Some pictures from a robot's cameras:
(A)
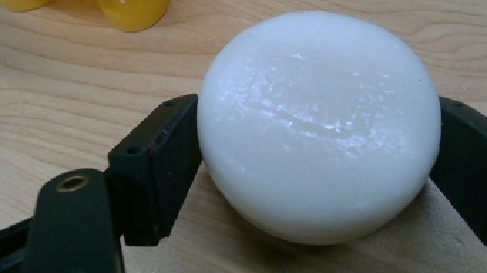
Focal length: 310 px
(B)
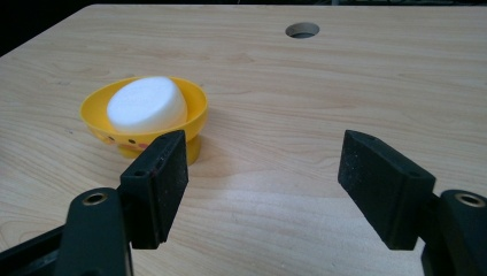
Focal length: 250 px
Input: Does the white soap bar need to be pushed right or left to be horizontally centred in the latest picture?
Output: right
